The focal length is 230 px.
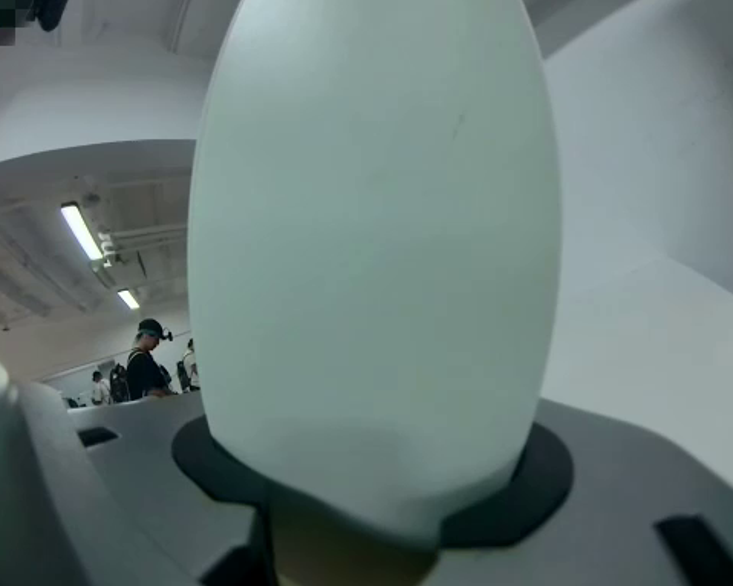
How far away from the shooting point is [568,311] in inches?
18.77

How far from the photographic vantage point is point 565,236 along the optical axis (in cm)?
46.6

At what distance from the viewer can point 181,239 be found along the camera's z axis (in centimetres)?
288.8

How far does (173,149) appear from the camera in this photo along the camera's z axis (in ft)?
3.016

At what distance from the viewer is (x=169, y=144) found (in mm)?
872

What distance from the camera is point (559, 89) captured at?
33.1 cm

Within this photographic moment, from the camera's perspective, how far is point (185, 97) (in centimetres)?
92.3

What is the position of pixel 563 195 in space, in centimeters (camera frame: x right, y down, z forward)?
(49.6, -23.1, 43.5)

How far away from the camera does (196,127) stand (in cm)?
95.1

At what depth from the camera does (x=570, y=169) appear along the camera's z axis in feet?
1.314
